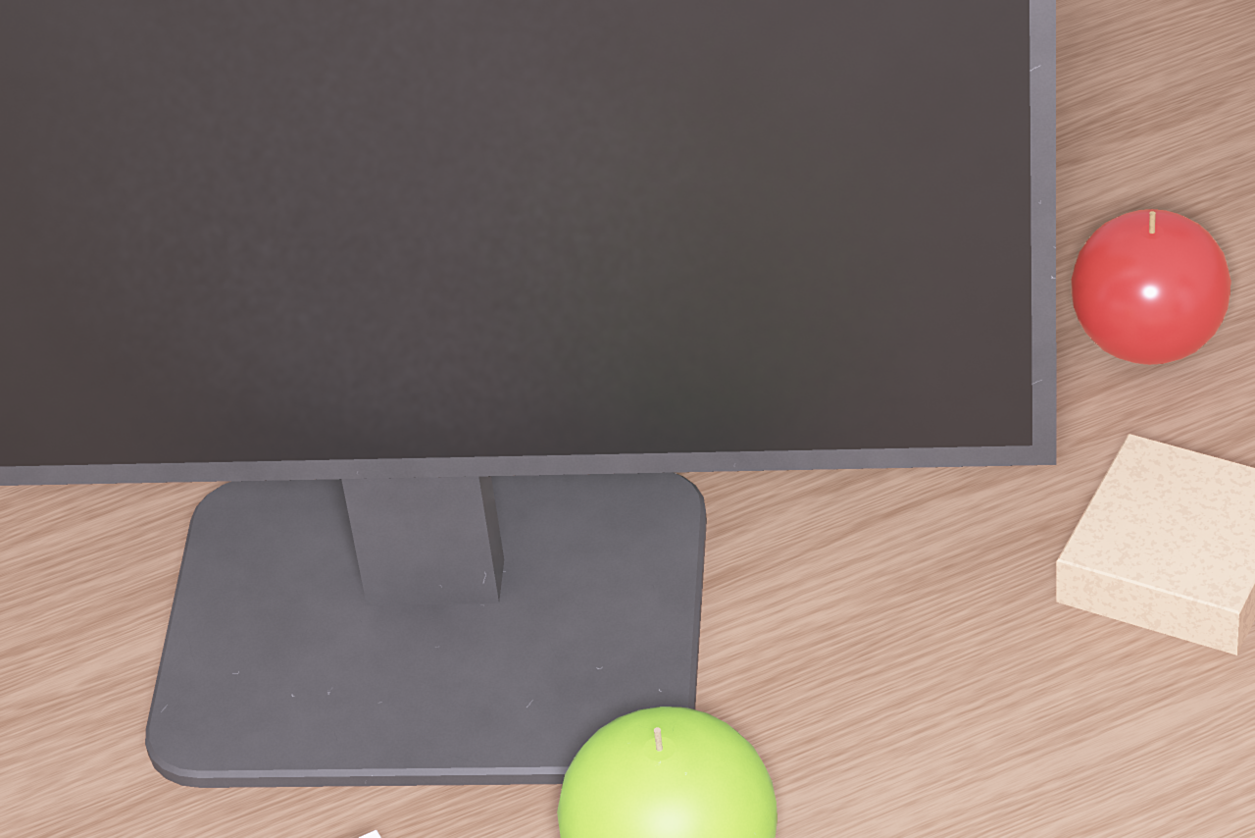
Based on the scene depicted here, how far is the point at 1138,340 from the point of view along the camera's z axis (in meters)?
1.460

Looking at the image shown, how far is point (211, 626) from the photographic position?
4.635 feet

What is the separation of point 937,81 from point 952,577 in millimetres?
281

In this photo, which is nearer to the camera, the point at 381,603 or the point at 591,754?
the point at 591,754

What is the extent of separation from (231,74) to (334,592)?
0.930 ft

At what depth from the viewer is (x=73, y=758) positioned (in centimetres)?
138.0

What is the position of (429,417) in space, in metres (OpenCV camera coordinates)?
(-0.076, -0.001, 1.324)

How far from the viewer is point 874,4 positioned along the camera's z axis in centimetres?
117.7

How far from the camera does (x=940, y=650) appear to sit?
4.534ft

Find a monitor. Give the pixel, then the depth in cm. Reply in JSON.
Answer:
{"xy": [500, 322], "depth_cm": 128.8}

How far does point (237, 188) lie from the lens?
1.251 m

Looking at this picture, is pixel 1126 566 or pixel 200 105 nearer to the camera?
pixel 200 105

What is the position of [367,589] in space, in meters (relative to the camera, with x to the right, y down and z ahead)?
(-0.107, 0.070, 1.407)

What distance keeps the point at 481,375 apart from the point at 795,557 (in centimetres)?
18.8

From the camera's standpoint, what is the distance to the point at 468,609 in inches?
55.40

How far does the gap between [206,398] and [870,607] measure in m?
0.285

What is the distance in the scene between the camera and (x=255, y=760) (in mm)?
1357

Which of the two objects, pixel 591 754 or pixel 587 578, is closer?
pixel 591 754
